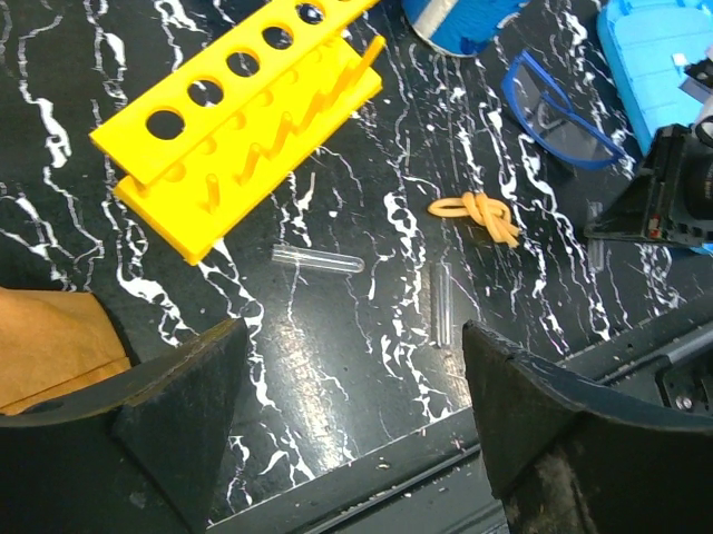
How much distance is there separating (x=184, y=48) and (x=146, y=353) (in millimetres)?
244

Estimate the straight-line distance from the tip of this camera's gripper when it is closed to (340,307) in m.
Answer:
0.21

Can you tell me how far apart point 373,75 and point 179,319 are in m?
0.27

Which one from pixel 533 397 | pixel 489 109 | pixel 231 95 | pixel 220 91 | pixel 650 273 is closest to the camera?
pixel 533 397

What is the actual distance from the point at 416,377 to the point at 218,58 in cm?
28.1

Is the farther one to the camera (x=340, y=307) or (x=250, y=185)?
(x=340, y=307)

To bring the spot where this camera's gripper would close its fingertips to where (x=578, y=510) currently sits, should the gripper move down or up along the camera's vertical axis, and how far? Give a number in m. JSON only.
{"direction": "down", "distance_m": 0.021}

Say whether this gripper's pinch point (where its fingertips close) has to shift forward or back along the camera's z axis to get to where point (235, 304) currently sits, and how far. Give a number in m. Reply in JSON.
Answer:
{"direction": "forward", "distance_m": 0.183}

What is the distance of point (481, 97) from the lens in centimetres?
44.6

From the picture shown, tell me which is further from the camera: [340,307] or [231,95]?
[340,307]

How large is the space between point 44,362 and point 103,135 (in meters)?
0.12

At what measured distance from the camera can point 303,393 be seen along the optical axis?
0.34m

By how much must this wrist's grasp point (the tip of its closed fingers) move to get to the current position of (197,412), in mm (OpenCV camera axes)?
(-36, 14, -46)

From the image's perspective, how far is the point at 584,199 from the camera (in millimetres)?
472

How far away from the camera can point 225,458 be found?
0.31 m

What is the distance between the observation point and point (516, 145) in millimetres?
452

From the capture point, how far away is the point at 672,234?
1.209ft

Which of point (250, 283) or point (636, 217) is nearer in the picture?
point (250, 283)

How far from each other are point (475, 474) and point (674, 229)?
0.27 m

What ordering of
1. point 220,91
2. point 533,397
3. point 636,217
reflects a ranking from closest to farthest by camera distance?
point 533,397 < point 220,91 < point 636,217

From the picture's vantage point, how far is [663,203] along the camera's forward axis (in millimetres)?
364

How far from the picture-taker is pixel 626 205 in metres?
0.41

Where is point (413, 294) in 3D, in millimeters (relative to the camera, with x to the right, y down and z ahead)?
(49, 20, 384)

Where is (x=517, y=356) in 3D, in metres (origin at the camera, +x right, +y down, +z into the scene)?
(0.039, 0.021, 0.106)

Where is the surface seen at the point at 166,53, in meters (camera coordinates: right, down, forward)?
(-0.153, -0.174, 0.345)

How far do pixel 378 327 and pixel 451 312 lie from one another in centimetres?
7.3

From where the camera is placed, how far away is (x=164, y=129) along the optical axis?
0.33 m
